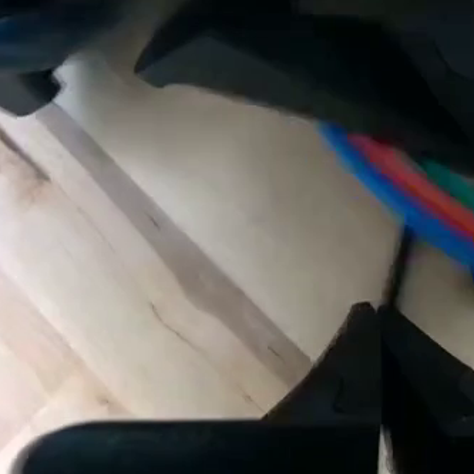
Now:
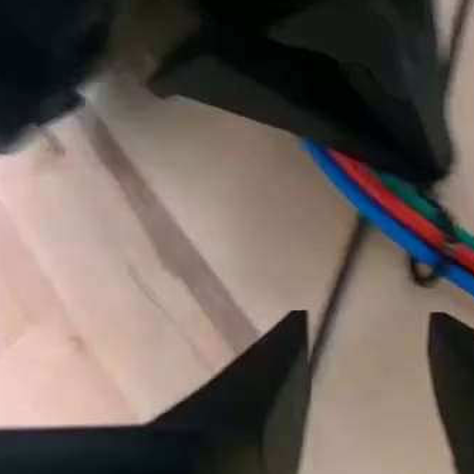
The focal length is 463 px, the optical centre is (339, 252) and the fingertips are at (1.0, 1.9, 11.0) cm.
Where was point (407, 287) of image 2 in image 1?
[472, 309]
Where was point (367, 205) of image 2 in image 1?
[415, 212]
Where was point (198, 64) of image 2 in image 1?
[196, 47]
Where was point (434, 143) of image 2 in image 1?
out of view
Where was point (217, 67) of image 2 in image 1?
[222, 49]
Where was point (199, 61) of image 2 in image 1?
[198, 44]
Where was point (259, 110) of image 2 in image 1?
[278, 95]
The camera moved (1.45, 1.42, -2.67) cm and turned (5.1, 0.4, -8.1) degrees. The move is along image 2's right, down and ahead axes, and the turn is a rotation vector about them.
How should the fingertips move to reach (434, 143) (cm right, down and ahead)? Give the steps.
Match in image 1: out of view, so can't triangulate
Estimated depth ≈ 13.2 cm
Right of the camera = (x - centre x) × depth / focal length = (434 - 339) × 13.2 / 463 = 2.7 cm
Down from the camera = (y - centre y) × depth / focal length = (143 - 252) × 13.2 / 463 = -3.1 cm
From the fingertips = (right, down, depth) - fingertips = (2.7, -3.1, 13.2) - (1.0, 1.9, 11.0) = (1.7, -5.0, 2.2) cm
Between the fingers? no
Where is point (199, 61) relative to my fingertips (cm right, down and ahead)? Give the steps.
Match in image 1: (198, 44)
Lens distortion: small
Corrected for the turn = (198, 44) rotated by (-5.1, -0.4, 8.1) degrees = (227, 74)
Shift in x = 227 - 199 = 28 px
Pixels from centre = 227 - 339 = -112 px
Depth = (focal length × move right - pixels from centre × move ahead) / shift = (463 × 1.45 - (-112) × (-2.67)) / 28 = (671.35 - 299.04) / 28 = 372.31 / 28 = 13.3 cm
Right of the camera = (x - centre x) × depth / focal length = (199 - 339) × 13.3 / 463 = -4.0 cm
Down from the camera = (y - centre y) × depth / focal length = (61 - 252) × 13.3 / 463 = -5.5 cm
From the fingertips = (right, down, depth) - fingertips = (-4.0, -5.5, 13.3) - (1.0, 1.9, 11.0) = (-5.0, -7.4, 2.3) cm
Between the fingers? no
